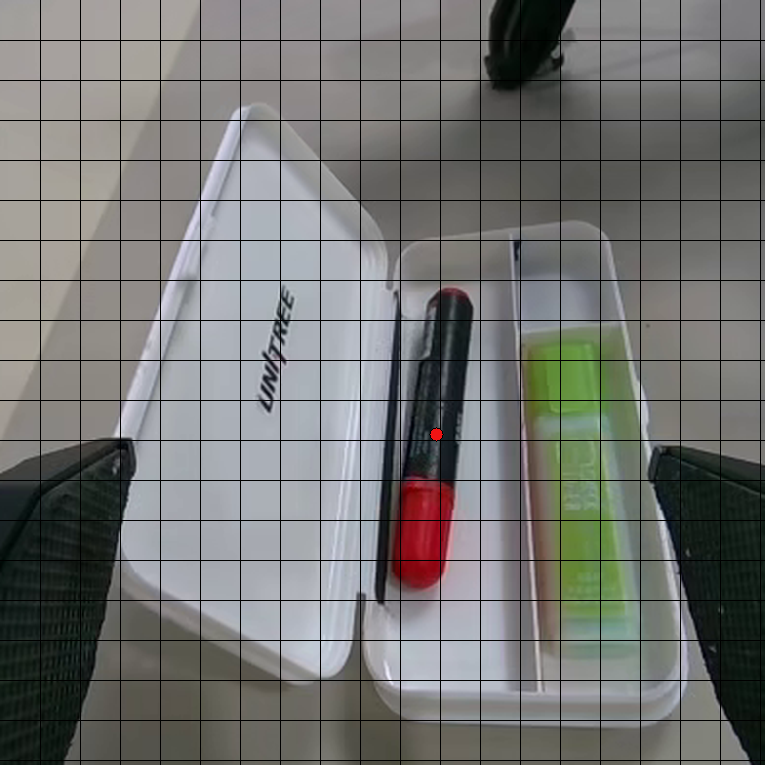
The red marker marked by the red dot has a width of 0.6 in.
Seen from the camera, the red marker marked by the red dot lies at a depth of 10.1 in.
